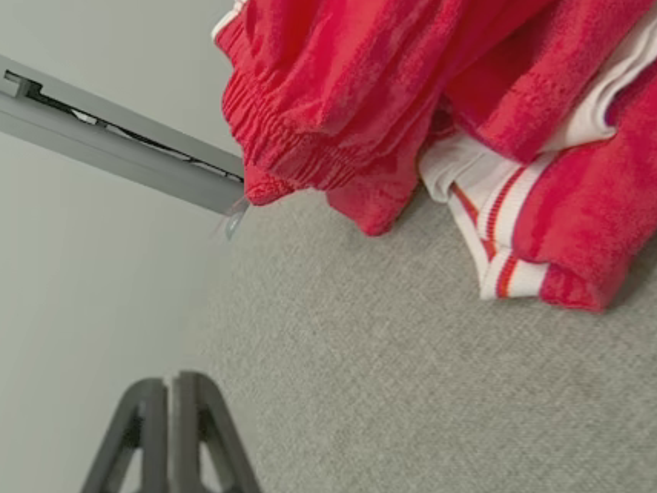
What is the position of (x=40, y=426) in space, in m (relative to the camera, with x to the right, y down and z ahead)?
(-0.340, 0.214, 0.842)

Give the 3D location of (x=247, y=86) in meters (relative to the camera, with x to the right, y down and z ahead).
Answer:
(-0.029, -0.055, 0.271)

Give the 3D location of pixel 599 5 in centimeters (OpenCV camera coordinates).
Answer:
(6.2, -5.6, 20.1)

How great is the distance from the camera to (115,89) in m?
0.72

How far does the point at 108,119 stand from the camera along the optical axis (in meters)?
0.73

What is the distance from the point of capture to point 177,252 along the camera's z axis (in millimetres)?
815

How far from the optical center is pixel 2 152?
2.315 feet

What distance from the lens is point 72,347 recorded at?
32.13 inches

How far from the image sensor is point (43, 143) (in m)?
0.71

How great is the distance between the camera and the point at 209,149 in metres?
0.78

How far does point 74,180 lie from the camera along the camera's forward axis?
744 millimetres

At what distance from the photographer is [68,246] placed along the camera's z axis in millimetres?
766
